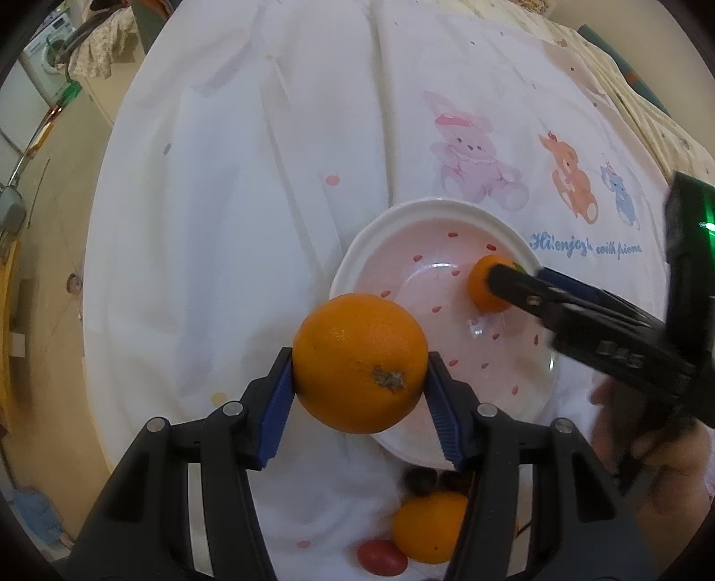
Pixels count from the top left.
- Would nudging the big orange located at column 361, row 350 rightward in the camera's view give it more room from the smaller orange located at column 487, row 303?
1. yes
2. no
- 2
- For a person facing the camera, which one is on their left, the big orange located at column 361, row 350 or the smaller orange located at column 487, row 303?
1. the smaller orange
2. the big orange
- 1
